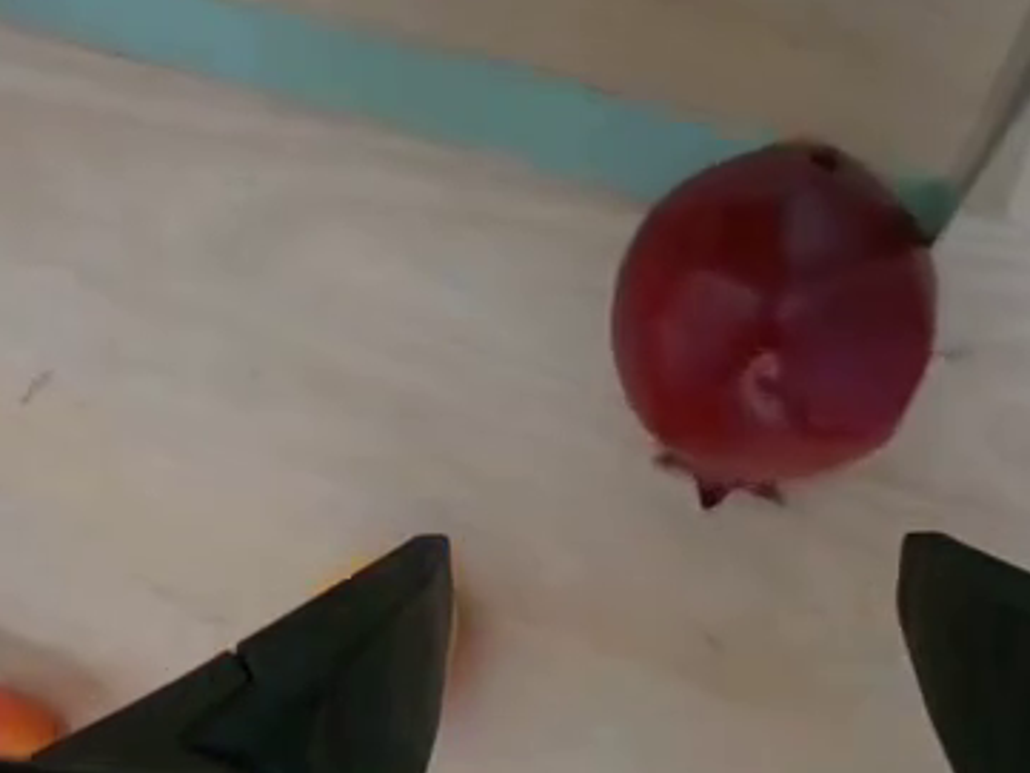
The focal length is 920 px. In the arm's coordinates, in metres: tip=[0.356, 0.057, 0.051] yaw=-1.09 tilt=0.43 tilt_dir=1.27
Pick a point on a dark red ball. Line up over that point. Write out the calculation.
Dark red ball: pixel (777, 326)
Where the gripper would land: (741, 497)
Offset right in the image ~ 0.010 m
Offset up in the image ~ 0.028 m
Image right, in the arm's axes = (cos(yaw), sin(yaw)) = (cos(-1.09), sin(-1.09)) = (0.462, -0.887)
Image up, in the arm's axes = (-sin(yaw), cos(yaw)) = (0.887, 0.462)
Move = offset right * image right + offset up * image up = 0.010 * (0.462, -0.887) + 0.028 * (0.887, 0.462) = (0.029, 0.004) m
Target = tip + move = (0.356, 0.057) + (0.029, 0.004) = (0.385, 0.061) m
Length of the move = sqrt(0.029**2 + 0.004**2) = 0.029 m
Lined up already (within 0.02 m)? 0.029 >= 0.02, so no
